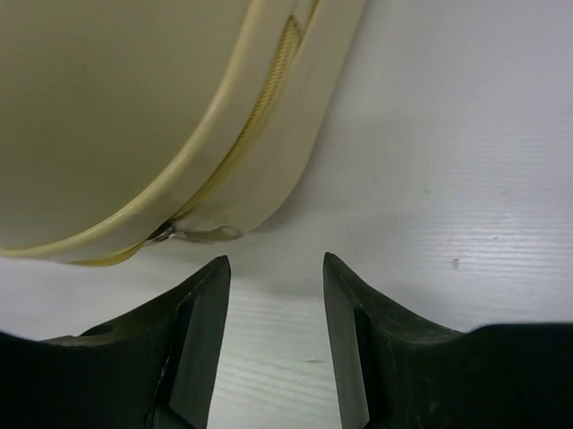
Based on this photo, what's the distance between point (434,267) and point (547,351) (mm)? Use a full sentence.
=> A string stretched from point (434,267) to point (547,351) would measure 184 millimetres.
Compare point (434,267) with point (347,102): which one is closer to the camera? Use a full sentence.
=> Looking at point (434,267) and point (347,102), what sits nearer the lens is point (434,267).
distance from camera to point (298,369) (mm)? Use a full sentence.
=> Point (298,369) appears at a camera distance of 220 millimetres.
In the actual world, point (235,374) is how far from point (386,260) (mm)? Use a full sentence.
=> From point (235,374) to point (386,260) it is 122 millimetres.
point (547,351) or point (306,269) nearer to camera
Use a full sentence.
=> In the comparison between point (547,351) and point (306,269), the closer to the camera is point (547,351).
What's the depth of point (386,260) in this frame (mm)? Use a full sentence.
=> Looking through the camera, point (386,260) is about 217 millimetres away.
